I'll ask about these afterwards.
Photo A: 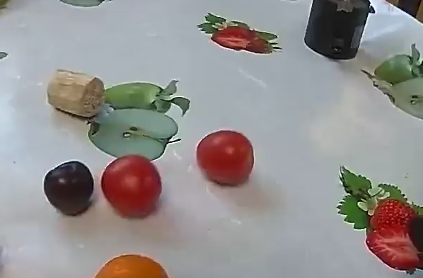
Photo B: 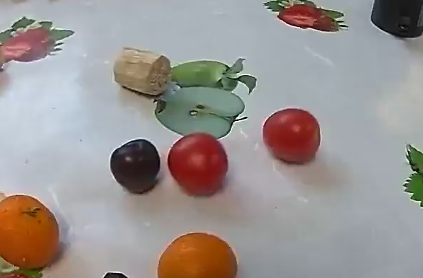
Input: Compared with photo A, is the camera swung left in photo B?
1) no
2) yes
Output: 2
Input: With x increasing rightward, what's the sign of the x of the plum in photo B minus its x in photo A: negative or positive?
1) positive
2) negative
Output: 1
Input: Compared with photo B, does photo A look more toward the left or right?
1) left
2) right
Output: 2
